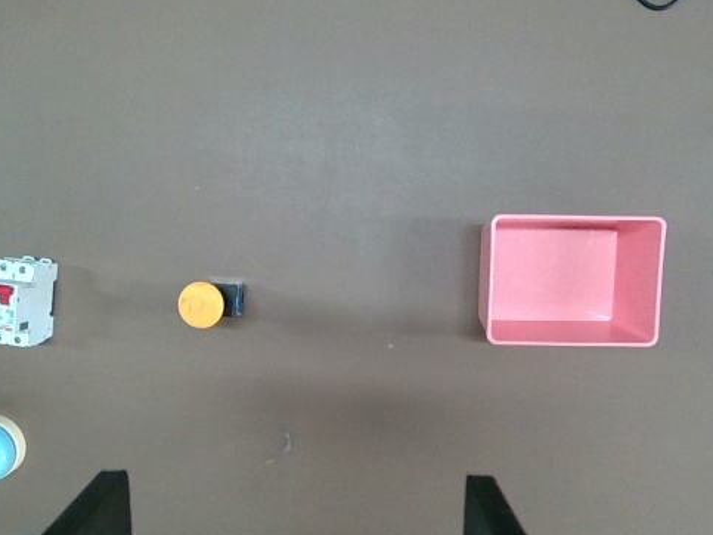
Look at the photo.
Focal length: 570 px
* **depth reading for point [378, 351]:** 21.8 inches
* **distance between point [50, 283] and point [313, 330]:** 10.1 inches
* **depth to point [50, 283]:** 21.1 inches
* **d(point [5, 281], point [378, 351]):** 13.6 inches
